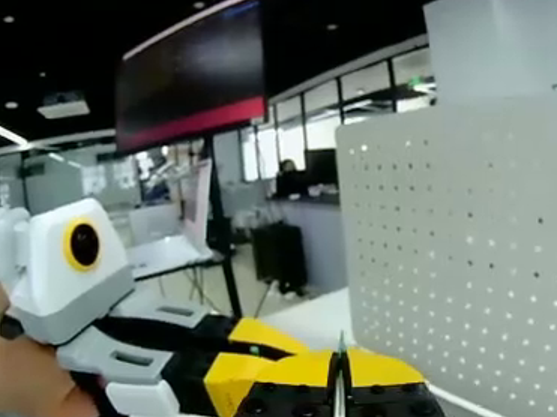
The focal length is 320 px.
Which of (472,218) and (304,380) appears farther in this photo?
(472,218)

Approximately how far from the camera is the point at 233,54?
69.1cm

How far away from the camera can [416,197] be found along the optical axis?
1.111 feet

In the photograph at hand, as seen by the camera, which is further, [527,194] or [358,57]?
[358,57]

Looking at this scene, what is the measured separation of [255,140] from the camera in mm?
5423

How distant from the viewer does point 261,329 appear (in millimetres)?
147

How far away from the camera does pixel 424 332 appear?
1.164 ft

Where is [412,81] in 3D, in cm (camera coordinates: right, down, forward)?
(160.2, -158.6, 346.1)

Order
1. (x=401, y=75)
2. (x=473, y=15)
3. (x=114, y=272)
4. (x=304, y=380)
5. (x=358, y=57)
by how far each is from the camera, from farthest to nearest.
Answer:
1. (x=358, y=57)
2. (x=401, y=75)
3. (x=473, y=15)
4. (x=114, y=272)
5. (x=304, y=380)

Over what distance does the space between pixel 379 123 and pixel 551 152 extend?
8.57 inches

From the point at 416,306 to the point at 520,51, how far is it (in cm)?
272.2

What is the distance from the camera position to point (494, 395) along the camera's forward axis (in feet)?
0.849

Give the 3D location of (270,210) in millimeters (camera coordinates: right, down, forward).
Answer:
(-75, 23, 3163)

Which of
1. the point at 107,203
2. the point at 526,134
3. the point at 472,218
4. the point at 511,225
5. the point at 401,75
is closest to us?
the point at 526,134

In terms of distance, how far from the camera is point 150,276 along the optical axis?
0.738m

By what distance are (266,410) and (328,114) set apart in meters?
5.101

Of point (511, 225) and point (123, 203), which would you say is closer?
point (511, 225)

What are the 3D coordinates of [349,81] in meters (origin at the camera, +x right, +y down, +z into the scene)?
(1.003, -1.902, 4.408)

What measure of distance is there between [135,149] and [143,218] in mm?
3327

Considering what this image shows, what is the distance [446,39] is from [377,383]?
306.3 centimetres

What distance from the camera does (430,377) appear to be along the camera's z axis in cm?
35.1

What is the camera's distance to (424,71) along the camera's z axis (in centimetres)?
327.9

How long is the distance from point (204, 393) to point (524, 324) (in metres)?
0.294
